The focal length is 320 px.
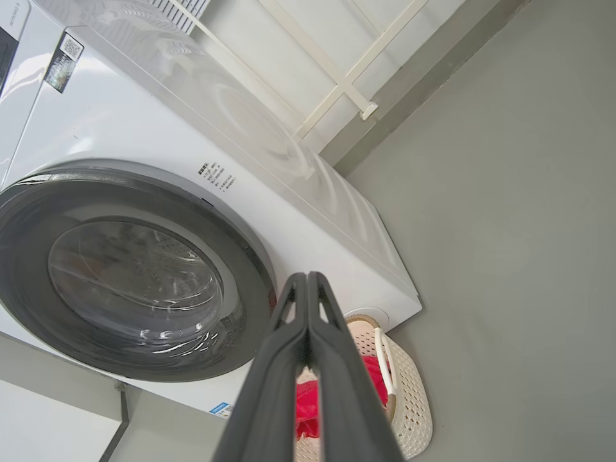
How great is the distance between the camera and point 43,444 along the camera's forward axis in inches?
58.23

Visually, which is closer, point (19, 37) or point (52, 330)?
point (19, 37)

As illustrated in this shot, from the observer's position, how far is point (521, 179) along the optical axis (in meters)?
0.62

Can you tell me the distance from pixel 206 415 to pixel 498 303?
0.98 metres

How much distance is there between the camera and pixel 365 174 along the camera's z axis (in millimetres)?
1118

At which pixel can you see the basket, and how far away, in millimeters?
(412, 398), 456 millimeters

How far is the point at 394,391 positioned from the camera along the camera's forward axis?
42.3 centimetres

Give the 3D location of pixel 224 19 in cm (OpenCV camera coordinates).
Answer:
(-29.3, -73.1, 106.0)

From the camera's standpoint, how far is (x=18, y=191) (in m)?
0.39

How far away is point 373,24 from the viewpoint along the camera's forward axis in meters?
1.10

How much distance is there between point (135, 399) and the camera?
1.74m

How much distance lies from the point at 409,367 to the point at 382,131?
0.87 metres

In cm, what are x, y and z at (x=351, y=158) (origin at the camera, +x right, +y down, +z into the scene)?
(15.7, -27.1, 118.5)

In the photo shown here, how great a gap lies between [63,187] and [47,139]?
71 mm

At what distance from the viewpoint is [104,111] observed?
0.38 metres

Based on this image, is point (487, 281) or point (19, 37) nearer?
point (19, 37)

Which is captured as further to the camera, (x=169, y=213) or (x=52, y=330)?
(x=52, y=330)

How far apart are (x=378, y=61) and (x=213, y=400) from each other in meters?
1.27
